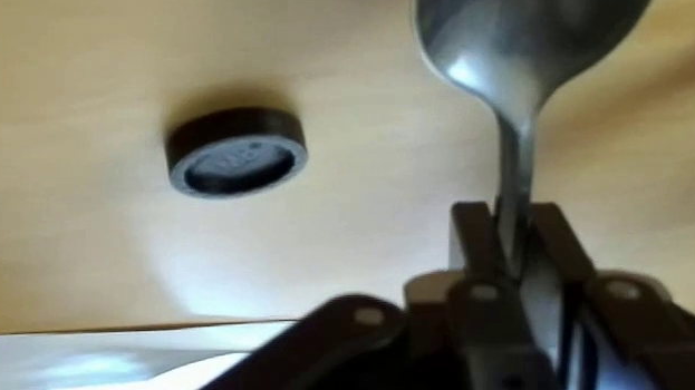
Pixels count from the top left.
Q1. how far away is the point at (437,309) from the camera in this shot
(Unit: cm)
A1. Close to 13.1 centimeters.

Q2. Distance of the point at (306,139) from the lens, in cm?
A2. 20.0 centimeters or so.

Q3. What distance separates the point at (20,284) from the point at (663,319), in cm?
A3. It comes to 18.7 centimeters.

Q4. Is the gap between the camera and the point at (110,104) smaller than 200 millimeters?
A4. yep

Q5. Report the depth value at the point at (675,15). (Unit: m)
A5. Looks like 0.182 meters.

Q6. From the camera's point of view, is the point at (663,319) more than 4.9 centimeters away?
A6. yep

